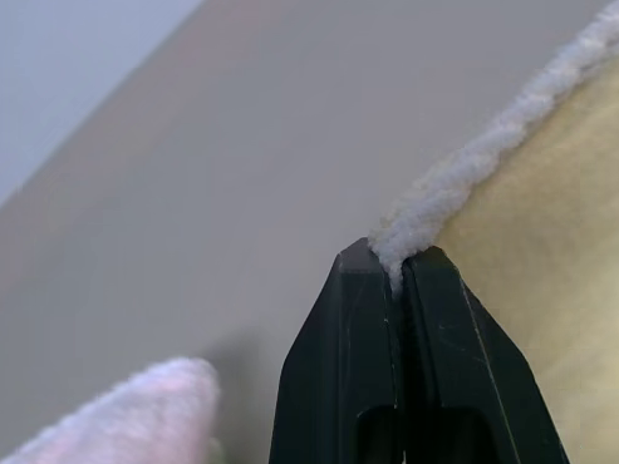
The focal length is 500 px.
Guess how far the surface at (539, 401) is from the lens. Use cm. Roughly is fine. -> Roughly 6 cm from the viewpoint.
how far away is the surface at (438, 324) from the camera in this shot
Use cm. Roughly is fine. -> The camera is 7 cm from the surface at (438, 324).
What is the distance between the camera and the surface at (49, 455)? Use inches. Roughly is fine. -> Roughly 8 in from the viewpoint.
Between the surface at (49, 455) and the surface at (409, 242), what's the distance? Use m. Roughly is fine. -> Roughly 0.19 m.
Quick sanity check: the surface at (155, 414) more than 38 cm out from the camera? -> no
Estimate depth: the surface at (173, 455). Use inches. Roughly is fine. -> Somewhere near 7 in.
